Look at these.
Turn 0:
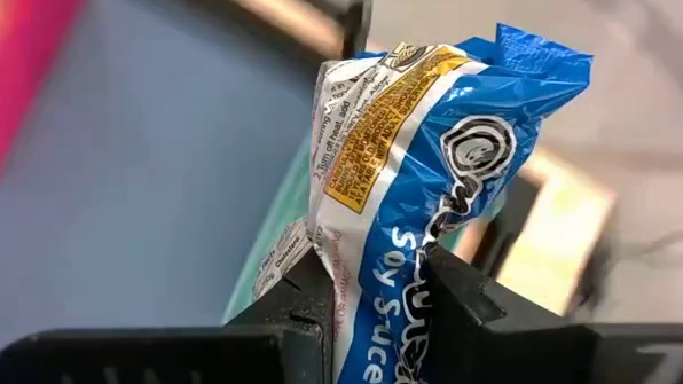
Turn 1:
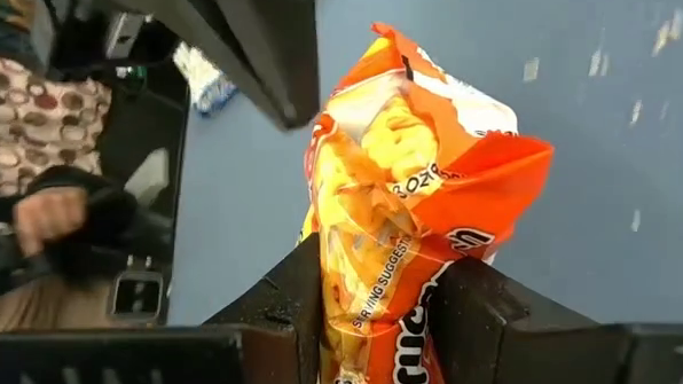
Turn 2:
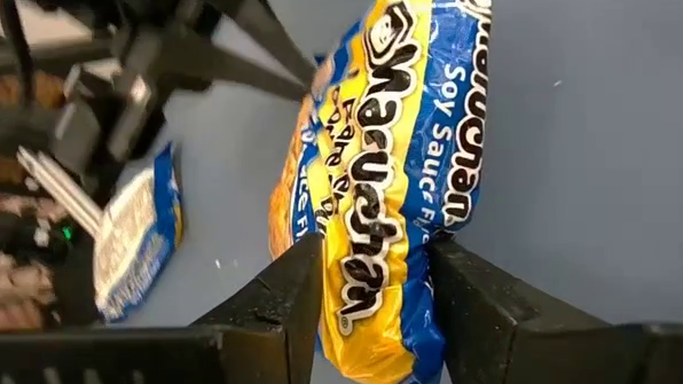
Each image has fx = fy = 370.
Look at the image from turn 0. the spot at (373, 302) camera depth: 7.8 centimeters
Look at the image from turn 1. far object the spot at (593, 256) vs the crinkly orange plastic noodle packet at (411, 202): the spot at (593, 256)
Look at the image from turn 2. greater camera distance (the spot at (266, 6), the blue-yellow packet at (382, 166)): the spot at (266, 6)
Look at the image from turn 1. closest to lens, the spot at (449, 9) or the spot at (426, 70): the spot at (426, 70)
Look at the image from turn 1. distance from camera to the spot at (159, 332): 3.6 centimeters
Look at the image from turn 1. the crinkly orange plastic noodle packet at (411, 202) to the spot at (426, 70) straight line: 4.2 centimeters
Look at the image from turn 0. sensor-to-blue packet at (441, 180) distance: 8.0 centimeters
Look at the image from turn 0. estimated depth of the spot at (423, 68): 8.8 centimeters
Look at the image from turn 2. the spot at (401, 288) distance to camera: 9.0 centimeters
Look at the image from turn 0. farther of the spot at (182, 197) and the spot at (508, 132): the spot at (182, 197)
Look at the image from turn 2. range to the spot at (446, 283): 8.6 centimeters
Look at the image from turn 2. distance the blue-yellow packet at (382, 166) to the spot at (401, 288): 3.0 centimeters
